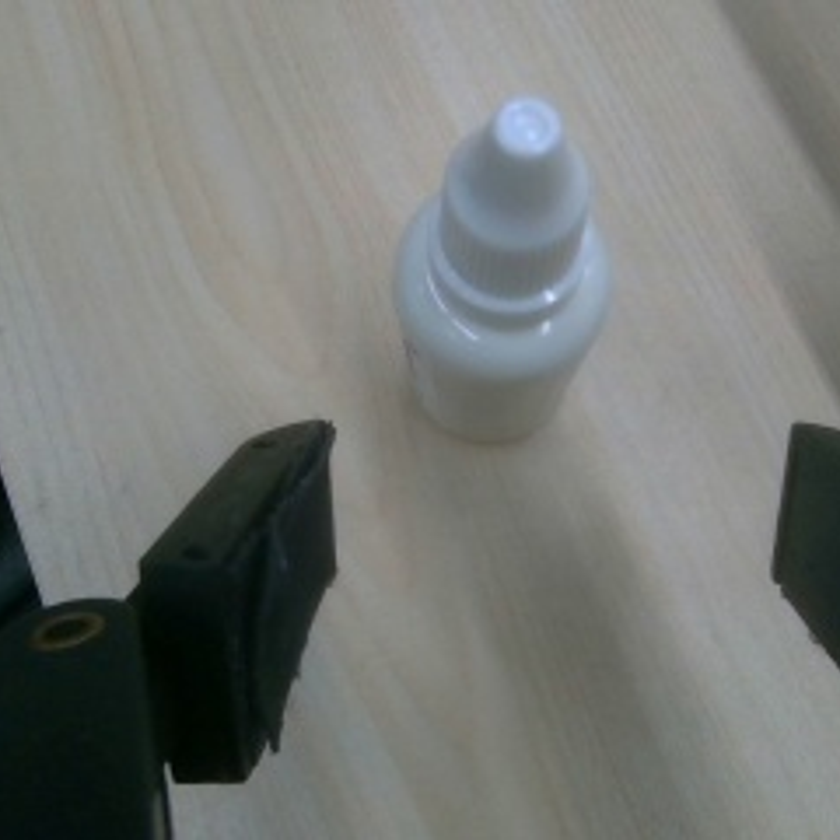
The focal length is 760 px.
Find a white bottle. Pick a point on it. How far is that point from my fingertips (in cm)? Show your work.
Where the fingertips would meet: at (545, 463), depth ≈ 11.2 cm
White bottle: at (505, 260), depth ≈ 8.5 cm
Ahead = object depth − fingertip depth = 8.5 − 11.2 = -2.7 cm
Right of the fingertips ≈ -0.7 cm
Down from the fingertips ≈ -2.4 cm
Straight-line distance = √(ahead² + right² + down²) = √((-2.7)² + (-0.7)² + (-2.4)²) = 3.7 cm
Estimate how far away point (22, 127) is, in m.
0.16
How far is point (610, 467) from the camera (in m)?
0.15
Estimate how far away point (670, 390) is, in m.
0.15
